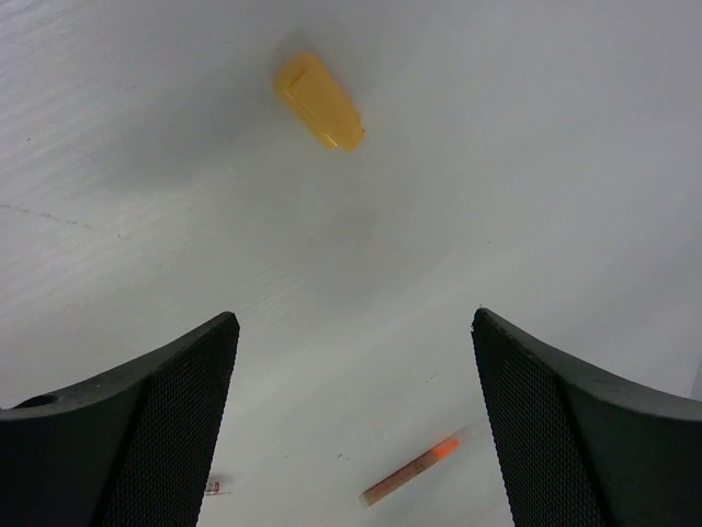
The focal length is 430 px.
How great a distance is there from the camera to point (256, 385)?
273 millimetres

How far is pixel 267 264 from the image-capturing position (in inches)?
9.25

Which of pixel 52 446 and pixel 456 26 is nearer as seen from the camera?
pixel 52 446

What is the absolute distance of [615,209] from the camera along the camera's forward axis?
1.157ft

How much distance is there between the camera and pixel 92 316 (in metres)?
0.206

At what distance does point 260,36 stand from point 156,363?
14.6 cm

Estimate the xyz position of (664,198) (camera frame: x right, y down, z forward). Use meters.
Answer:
(0.273, -0.060, 0.378)

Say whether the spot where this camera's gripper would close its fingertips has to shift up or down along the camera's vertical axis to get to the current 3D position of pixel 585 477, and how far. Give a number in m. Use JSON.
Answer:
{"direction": "down", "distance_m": 0.019}

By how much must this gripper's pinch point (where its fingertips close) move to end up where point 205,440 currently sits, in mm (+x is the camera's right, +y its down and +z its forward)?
(-40, 30, -30)

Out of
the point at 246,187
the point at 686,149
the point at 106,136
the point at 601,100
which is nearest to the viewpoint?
the point at 106,136

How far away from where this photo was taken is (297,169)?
0.217 meters

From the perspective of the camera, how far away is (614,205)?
0.350 m

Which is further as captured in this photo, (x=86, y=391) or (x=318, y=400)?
(x=318, y=400)

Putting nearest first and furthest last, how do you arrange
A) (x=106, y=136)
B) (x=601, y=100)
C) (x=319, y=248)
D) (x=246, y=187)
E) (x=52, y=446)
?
1. (x=52, y=446)
2. (x=106, y=136)
3. (x=246, y=187)
4. (x=319, y=248)
5. (x=601, y=100)

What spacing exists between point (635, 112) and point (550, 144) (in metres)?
0.082

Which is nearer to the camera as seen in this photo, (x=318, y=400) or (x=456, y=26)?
(x=456, y=26)

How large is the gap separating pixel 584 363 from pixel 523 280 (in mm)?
263

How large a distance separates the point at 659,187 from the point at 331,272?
1.003ft

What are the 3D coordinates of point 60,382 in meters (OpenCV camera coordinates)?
(-0.150, 0.059, 0.215)

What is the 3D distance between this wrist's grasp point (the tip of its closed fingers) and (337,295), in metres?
0.118

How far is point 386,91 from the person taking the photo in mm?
218

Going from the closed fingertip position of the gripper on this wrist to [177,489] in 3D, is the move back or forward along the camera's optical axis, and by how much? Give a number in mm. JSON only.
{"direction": "back", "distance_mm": 49}

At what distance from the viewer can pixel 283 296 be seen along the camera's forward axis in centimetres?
25.0

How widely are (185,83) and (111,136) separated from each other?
0.037 m

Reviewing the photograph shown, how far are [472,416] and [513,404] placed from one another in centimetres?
32.8

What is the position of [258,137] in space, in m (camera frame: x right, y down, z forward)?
(-0.046, -0.060, 0.201)

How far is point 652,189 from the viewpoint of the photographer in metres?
0.363
